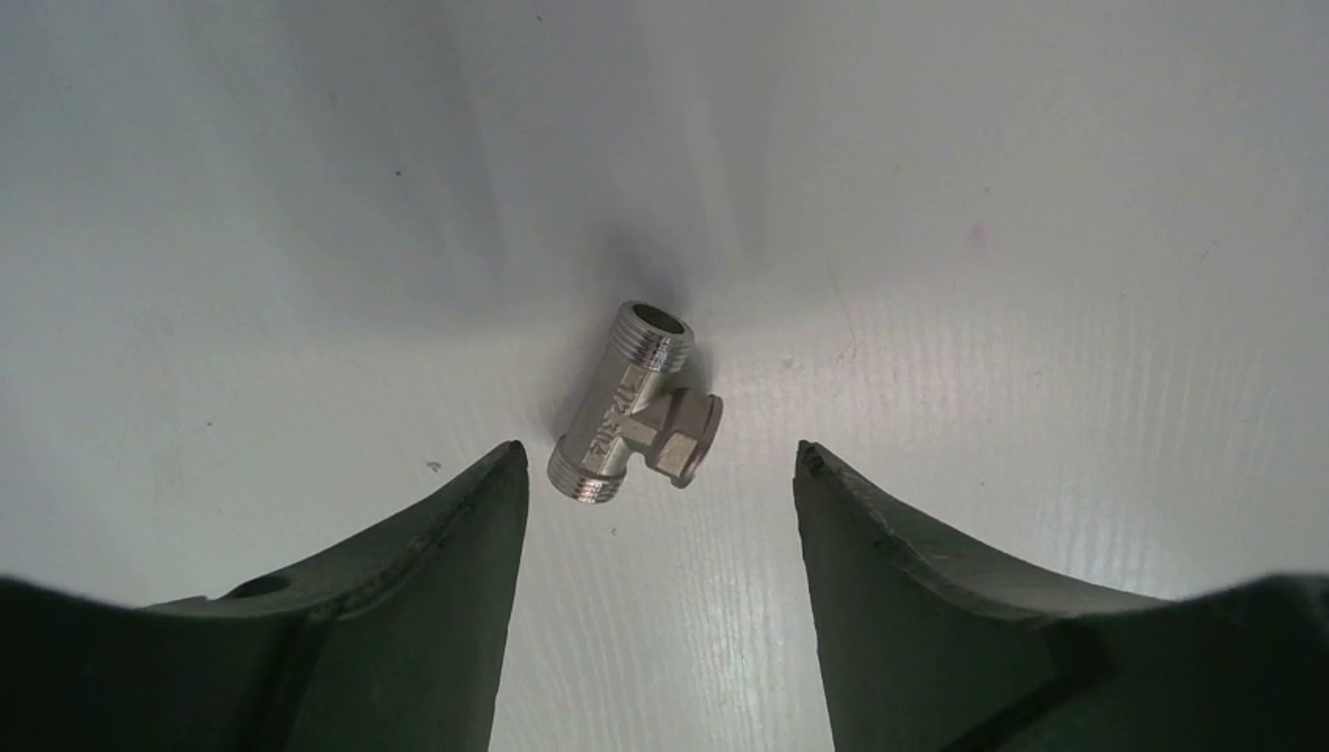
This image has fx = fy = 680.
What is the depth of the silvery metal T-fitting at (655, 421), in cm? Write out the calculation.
Actual size ≈ 3.3 cm
Opposite edges: (589, 391), (709, 446)
Size in the image = √((709 - 589)² + (446 - 391)²) = 132 px
Distance from the camera = focal length × actual size / size in the image = 680 × 3.3 / 132 = 17.0 cm
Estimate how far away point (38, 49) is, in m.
0.142
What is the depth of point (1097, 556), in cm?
21.4
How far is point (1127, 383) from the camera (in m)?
0.187
